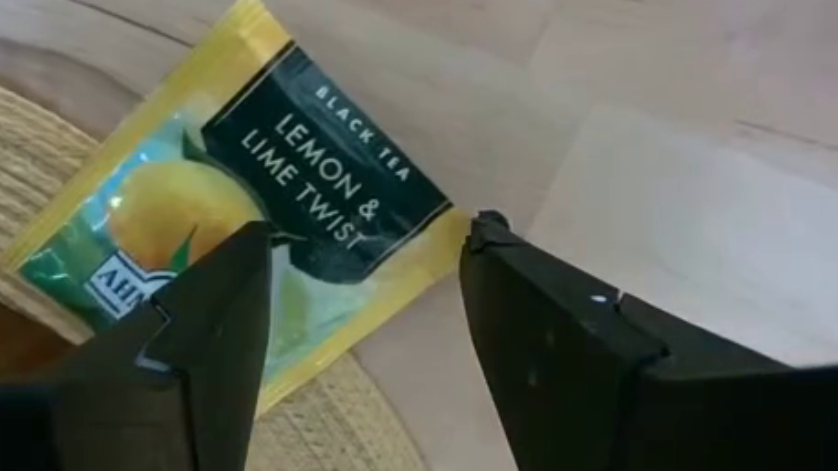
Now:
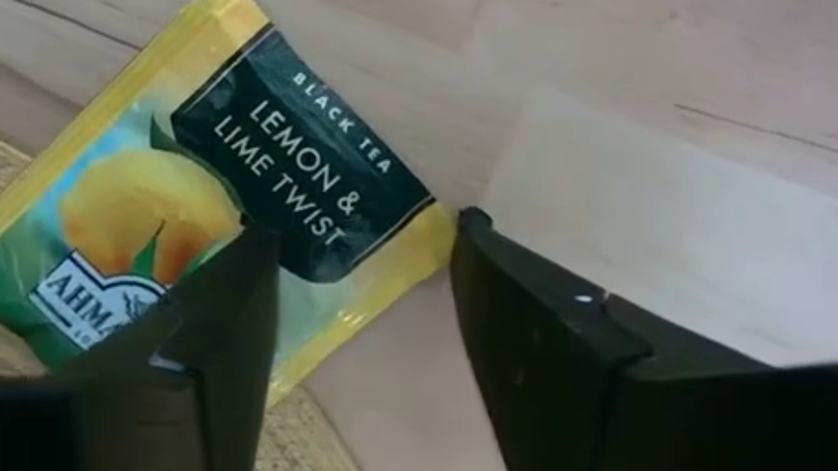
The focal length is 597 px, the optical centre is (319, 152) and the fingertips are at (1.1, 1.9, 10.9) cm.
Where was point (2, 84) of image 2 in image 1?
[107, 94]
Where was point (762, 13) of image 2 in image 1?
[816, 34]
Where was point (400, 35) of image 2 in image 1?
[468, 52]
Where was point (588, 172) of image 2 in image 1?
[643, 180]
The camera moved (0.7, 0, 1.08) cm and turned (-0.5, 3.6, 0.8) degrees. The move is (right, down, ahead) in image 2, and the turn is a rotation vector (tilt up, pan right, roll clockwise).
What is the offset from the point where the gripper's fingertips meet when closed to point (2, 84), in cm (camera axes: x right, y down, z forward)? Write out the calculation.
In image 1: (107, 94)
Lens distortion: small
Without the rotation = (107, 94) rotated by (0.5, -3.6, -0.8) degrees = (63, 91)
Shift in x = 63 - 2 = 61 px
Pixels from centre = 63 - 319 = -256 px
Depth = (focal length * move right - pixels from centre * move ahead) / shift = (597 * 0.7 - (-256) * 1.08) / 61 = (417.9 - (-276.48)) / 61 = 694.38 / 61 = 11.4 cm
Right of the camera = (x - centre x) * depth / focal length = (2 - 319) * 11.4 / 597 = -6.1 cm
Down from the camera = (y - centre y) * depth / focal length = (84 - 152) * 11.4 / 597 = -1.3 cm
From the fingertips = (right, down, depth) - fingertips = (-6.1, -1.3, 11.4) - (1.1, 1.9, 10.9) = (-7.2, -3.2, 0.5) cm
Is that point where the fingertips would close? no
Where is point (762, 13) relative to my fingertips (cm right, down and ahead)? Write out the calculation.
In image 1: (816, 34)
Lens distortion: small
Without the rotation = (816, 34) rotated by (0.5, -3.6, -0.8) degrees = (755, 28)
Shift in y = 28 - 13 = 15 px
Pixels from centre = 28 - 152 = -124 px
Depth = (focal length * move down - pixels from centre * move ahead) / shift = (597 * 0 - (-124) * 1.08) / 15 = (0 - (-133.92)) / 15 = 133.92 / 15 = 8.9 cm
Right of the camera = (x - centre x) * depth / focal length = (762 - 319) * 8.9 / 597 = 6.6 cm
Down from the camera = (y - centre y) * depth / focal length = (13 - 152) * 8.9 / 597 = -2.1 cm
From the fingertips = (right, down, depth) - fingertips = (6.6, -2.1, 8.9) - (1.1, 1.9, 10.9) = (5.5, -4.0, -2.0) cm
Is that point where the fingertips would close? no
